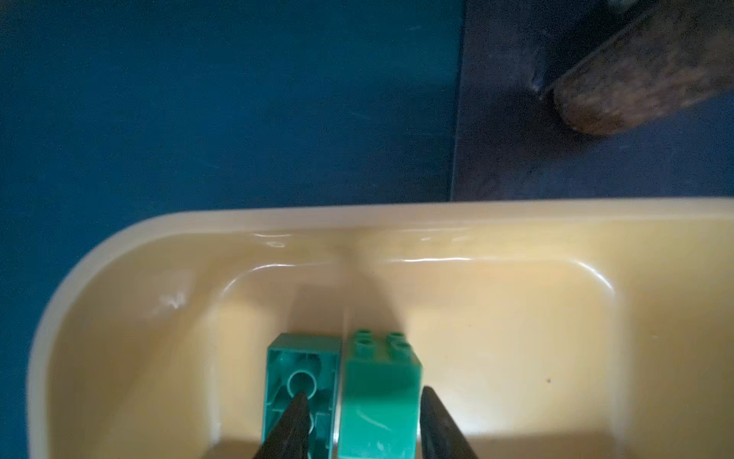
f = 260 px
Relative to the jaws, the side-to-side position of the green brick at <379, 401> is 7 mm right.
